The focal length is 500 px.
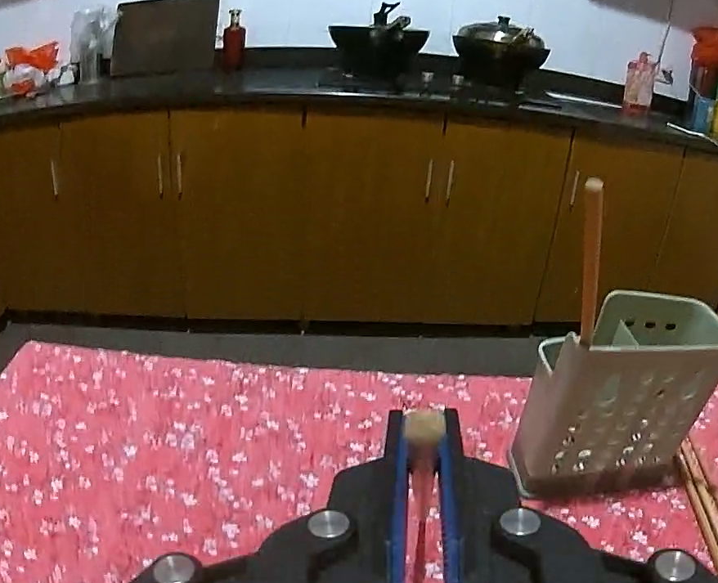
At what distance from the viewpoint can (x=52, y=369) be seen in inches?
16.60

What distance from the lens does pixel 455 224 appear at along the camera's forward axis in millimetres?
1432

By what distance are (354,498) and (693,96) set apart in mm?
2259

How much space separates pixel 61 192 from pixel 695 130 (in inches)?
86.71

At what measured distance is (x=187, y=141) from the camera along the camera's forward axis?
4.236 feet

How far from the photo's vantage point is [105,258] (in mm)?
1448

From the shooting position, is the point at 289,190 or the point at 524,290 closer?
the point at 289,190

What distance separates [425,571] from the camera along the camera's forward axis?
27.8 centimetres

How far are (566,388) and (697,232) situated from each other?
1.576 meters

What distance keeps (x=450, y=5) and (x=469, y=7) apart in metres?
0.071

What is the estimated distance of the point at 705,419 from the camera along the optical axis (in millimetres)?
398

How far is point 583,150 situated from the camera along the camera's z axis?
131.7 cm

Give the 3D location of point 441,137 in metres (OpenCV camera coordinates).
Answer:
(0.216, -0.418, 1.305)

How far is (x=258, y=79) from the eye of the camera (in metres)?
1.425

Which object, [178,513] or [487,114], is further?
[487,114]

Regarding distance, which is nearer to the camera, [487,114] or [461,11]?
[487,114]

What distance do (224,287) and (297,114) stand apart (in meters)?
0.571

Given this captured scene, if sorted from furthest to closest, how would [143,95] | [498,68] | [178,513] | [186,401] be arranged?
[498,68] → [143,95] → [186,401] → [178,513]

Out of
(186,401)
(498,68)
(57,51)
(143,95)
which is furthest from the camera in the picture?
(57,51)

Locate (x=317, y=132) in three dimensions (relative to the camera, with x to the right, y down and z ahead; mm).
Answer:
(-116, -423, 1294)

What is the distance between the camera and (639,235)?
56.93 inches

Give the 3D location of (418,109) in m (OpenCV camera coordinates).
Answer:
(0.149, -0.485, 1.269)

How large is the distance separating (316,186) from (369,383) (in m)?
1.007
